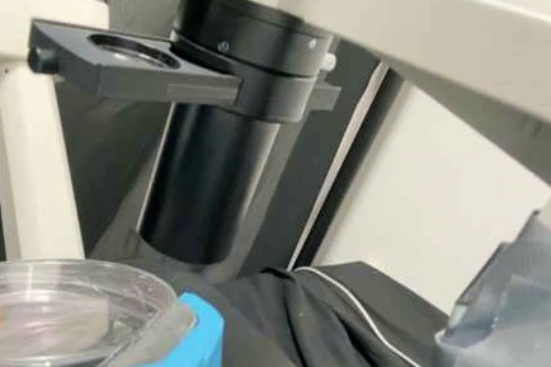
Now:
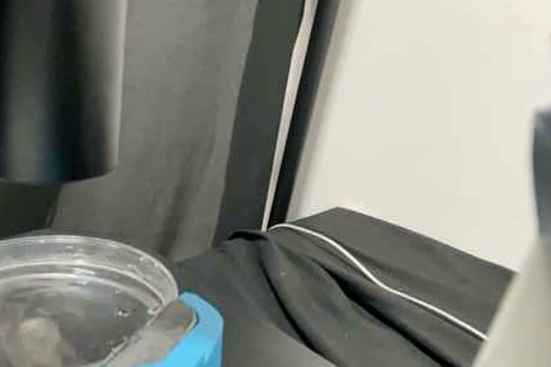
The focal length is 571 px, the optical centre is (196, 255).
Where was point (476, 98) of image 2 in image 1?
[502, 198]
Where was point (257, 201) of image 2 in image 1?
[289, 242]
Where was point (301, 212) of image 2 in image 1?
[326, 260]
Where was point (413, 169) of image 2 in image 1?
[434, 245]
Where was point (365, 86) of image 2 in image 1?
[407, 163]
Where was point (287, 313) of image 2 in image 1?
[298, 348]
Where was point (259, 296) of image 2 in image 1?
[277, 329]
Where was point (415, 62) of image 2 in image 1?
[455, 154]
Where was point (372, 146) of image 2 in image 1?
[402, 216]
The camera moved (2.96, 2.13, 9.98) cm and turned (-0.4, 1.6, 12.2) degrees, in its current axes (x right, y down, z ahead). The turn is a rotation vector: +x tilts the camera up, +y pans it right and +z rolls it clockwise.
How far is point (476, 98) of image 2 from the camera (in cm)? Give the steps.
Same point in image 1: (502, 198)
Lens distortion: small
Corrected for the turn = (502, 198) rotated by (0.4, -1.6, -12.2) degrees = (463, 134)
Disparity in y = 134 - 98 = 36 px
Pixels from centre = 134 - 255 = -121 px
Depth = (focal length × move down - pixels from centre × move ahead) / disparity = (571 × 2.13 - (-121) × 9.98) / 36 = (1216.23 - (-1207.58)) / 36 = 2423.81 / 36 = 67.3 cm
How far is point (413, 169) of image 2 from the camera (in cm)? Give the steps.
Same point in image 1: (434, 245)
Lens distortion: small
Corrected for the turn = (434, 245) rotated by (0.4, -1.6, -12.2) degrees = (408, 193)
Disparity in y = 193 - 169 = 24 px
Pixels from centre = 193 - 255 = -62 px
Depth = (focal length × move down - pixels from centre × move ahead) / disparity = (571 × 2.13 - (-62) × 9.98) / 24 = (1216.23 - (-618.76)) / 24 = 1834.99 / 24 = 76.5 cm
